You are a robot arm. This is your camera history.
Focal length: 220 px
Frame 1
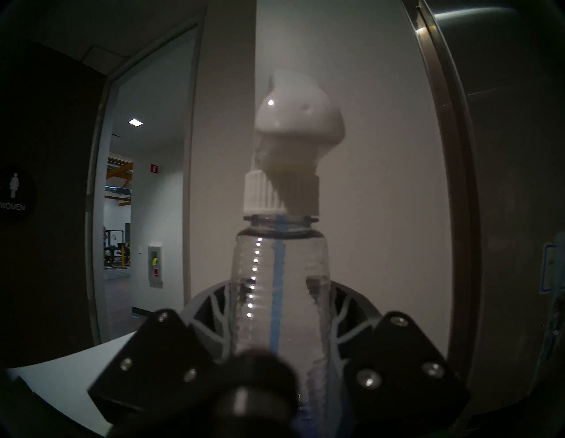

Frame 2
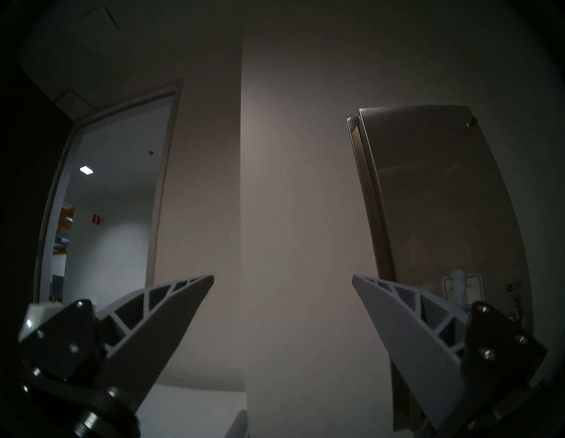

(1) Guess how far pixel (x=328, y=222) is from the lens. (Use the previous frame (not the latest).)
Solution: 31.4 centimetres
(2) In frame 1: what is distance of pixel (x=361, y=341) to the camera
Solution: 7.3 centimetres
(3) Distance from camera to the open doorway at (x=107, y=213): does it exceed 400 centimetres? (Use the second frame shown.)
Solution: No
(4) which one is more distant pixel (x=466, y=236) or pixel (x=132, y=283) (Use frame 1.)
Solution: Pixel (x=132, y=283)
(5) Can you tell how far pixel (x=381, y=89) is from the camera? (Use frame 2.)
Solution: 55.9 centimetres
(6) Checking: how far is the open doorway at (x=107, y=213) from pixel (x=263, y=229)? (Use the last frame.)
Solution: 335.6 centimetres
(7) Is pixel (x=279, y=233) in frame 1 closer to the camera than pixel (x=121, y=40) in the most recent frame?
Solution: Yes
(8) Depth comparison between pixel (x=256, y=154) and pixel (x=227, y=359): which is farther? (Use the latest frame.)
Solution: Pixel (x=227, y=359)
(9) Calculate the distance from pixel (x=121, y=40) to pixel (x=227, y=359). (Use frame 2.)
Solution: 177.6 centimetres
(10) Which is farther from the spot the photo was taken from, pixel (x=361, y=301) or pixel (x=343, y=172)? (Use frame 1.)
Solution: Pixel (x=343, y=172)
